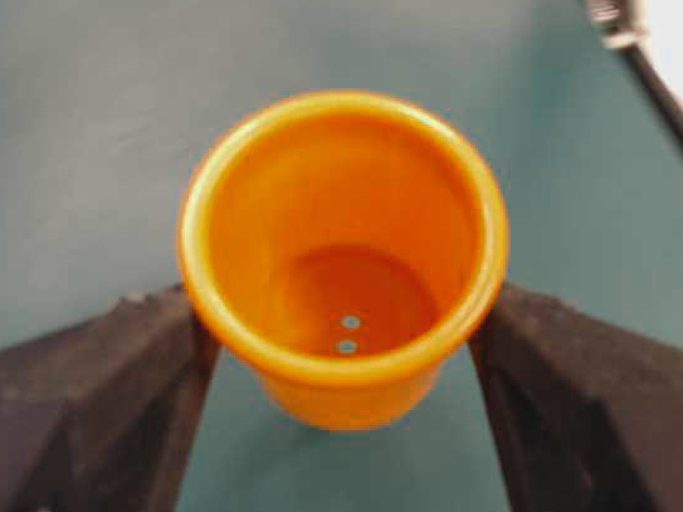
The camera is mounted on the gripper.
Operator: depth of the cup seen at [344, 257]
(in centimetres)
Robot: 15.8 centimetres
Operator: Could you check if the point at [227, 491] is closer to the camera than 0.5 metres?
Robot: yes
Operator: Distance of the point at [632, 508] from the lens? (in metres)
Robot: 0.090 metres
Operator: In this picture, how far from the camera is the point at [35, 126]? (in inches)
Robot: 9.5 inches
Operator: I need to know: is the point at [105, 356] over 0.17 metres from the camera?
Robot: no
